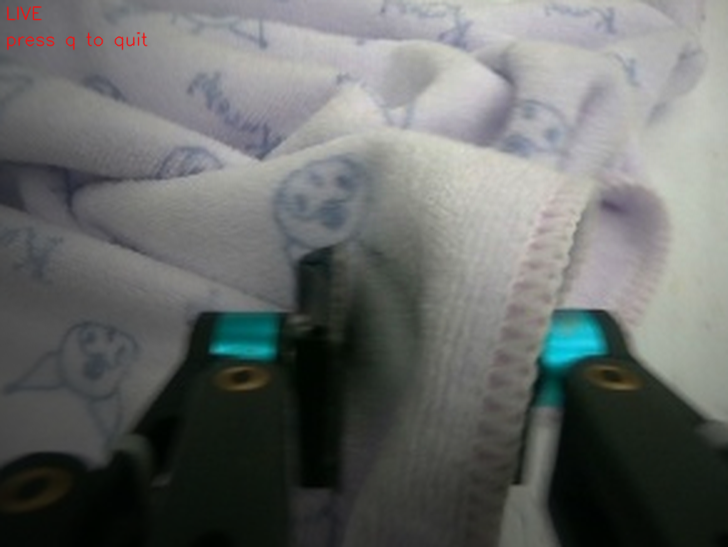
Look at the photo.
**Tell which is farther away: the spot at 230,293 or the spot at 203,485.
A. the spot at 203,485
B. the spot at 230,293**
B

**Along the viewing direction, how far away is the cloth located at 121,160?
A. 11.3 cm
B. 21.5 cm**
A

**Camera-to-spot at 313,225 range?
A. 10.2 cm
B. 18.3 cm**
A

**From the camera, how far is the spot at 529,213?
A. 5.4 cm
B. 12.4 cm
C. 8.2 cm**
C

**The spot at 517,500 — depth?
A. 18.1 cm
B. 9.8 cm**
B

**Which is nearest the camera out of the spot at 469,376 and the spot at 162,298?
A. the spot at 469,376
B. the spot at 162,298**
A

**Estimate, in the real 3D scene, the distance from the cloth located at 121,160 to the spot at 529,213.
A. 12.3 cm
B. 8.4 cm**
B

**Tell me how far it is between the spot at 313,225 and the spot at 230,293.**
2.1 cm

